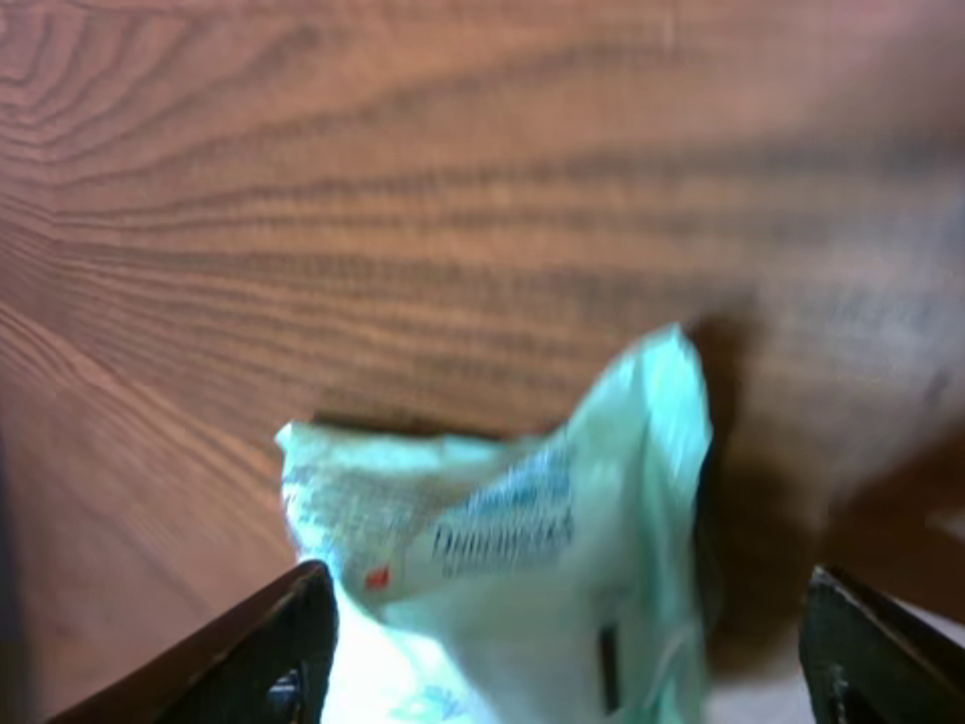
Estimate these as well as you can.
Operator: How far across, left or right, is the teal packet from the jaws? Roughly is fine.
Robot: Maybe 1 cm to the left.
